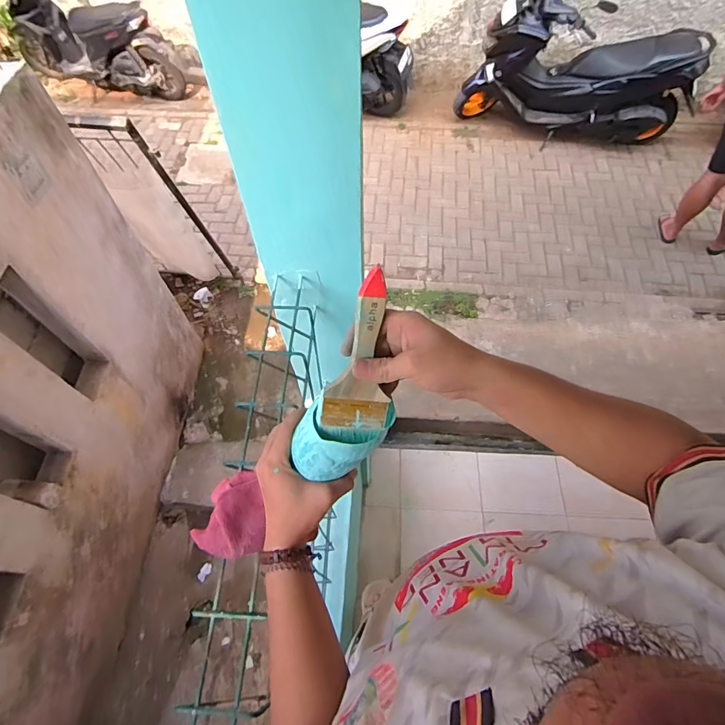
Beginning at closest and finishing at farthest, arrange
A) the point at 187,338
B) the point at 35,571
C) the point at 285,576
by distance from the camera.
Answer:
1. the point at 285,576
2. the point at 35,571
3. the point at 187,338

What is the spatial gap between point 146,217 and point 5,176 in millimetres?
1055

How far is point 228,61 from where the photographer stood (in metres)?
0.529

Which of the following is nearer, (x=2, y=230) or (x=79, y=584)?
(x=2, y=230)

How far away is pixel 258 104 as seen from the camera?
0.567 metres

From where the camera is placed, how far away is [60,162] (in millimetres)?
1606

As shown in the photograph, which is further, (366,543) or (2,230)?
(366,543)

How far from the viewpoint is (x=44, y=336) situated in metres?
1.747

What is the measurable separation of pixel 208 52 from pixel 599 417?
1.944 ft

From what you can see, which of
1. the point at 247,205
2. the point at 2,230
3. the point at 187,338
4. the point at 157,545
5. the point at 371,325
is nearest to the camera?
the point at 371,325

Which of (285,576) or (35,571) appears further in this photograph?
(35,571)

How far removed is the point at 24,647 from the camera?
5.223ft

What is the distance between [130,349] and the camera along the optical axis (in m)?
2.113

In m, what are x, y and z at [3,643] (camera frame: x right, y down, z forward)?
(-1.222, 0.956, 1.487)

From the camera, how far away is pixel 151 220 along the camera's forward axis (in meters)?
2.418

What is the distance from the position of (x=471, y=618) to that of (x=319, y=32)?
1.974ft

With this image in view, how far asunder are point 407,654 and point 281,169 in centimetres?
60.8

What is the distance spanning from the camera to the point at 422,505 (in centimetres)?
225.9

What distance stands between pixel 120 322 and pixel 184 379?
75.4cm

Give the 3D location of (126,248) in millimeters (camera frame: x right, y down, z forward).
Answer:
(-1084, -523, 2007)

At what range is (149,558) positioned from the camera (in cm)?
232.2

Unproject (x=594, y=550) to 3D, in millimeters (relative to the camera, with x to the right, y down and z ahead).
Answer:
(156, 126, 294)

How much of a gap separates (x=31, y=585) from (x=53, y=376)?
2.465 feet
